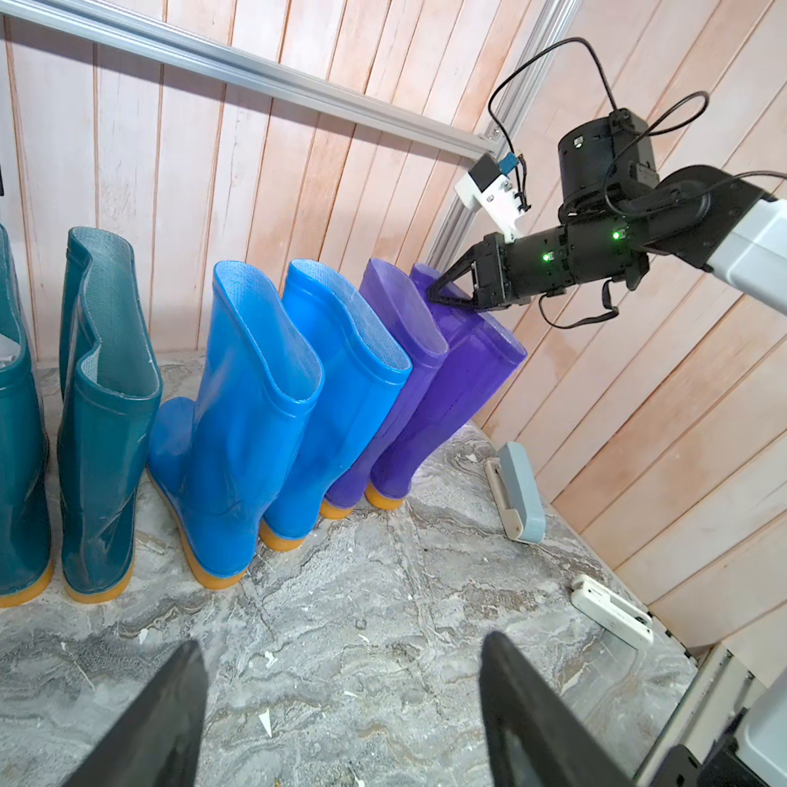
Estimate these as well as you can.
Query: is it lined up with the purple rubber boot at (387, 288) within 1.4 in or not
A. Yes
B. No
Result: B. No
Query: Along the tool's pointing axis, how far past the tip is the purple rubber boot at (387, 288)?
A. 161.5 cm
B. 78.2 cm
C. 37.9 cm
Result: C. 37.9 cm
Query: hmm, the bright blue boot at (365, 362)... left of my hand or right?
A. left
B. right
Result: B. right
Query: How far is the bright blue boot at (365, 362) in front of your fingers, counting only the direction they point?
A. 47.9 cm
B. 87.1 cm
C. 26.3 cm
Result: C. 26.3 cm
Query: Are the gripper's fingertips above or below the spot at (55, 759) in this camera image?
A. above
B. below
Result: A. above
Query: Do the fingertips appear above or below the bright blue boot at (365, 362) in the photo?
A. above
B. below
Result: B. below
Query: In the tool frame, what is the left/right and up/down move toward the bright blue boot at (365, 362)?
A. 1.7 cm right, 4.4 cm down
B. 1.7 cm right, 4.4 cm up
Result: A. 1.7 cm right, 4.4 cm down
